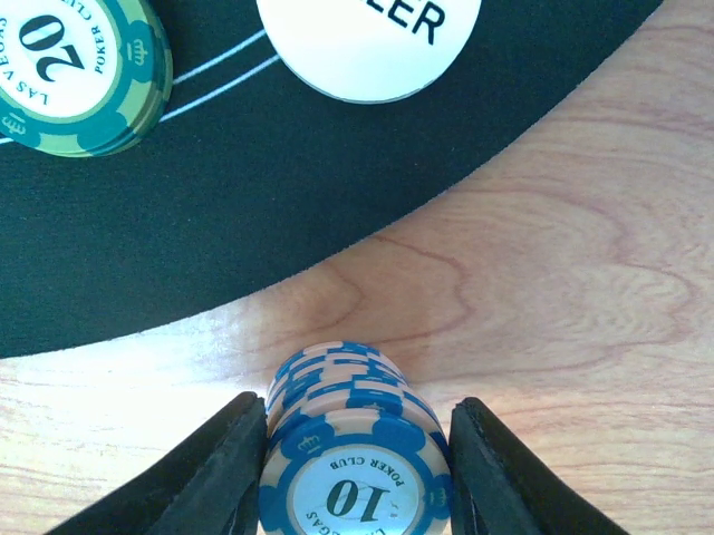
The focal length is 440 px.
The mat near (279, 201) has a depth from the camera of 4.0 in.
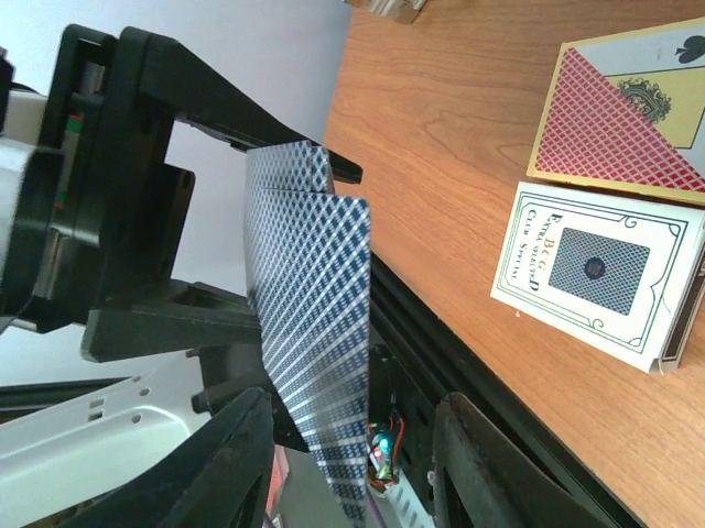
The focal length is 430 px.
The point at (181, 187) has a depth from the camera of 7.4 in.
